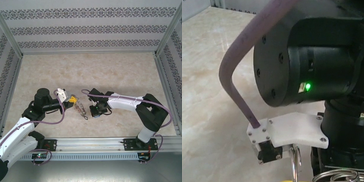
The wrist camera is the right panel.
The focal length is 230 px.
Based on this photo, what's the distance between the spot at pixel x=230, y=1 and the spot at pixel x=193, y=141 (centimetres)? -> 64.9
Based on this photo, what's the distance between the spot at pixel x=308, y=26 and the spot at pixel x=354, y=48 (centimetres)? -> 4.0
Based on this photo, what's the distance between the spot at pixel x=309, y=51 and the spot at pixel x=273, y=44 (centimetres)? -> 2.4
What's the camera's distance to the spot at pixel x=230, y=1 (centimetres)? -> 88.7
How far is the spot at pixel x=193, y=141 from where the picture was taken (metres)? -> 0.380
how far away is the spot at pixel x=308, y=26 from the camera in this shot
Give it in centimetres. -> 13.3
